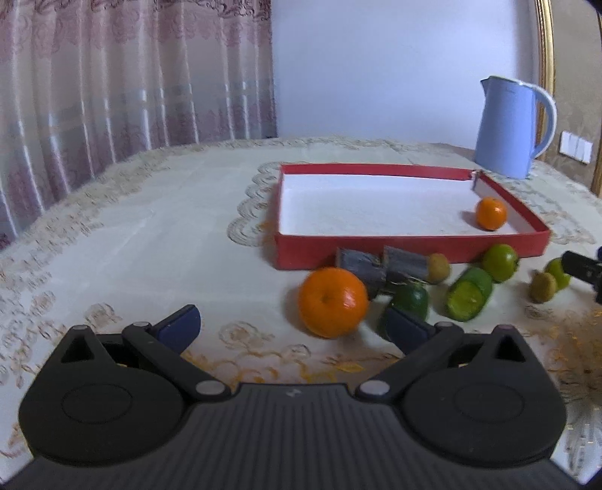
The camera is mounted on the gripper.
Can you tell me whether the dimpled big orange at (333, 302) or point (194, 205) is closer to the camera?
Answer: It's the dimpled big orange at (333, 302).
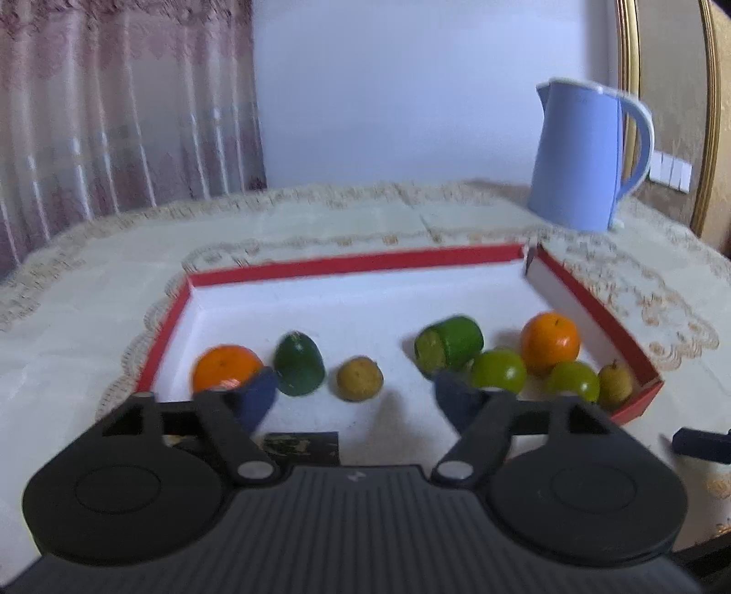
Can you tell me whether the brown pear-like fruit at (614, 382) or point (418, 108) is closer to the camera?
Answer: It's the brown pear-like fruit at (614, 382).
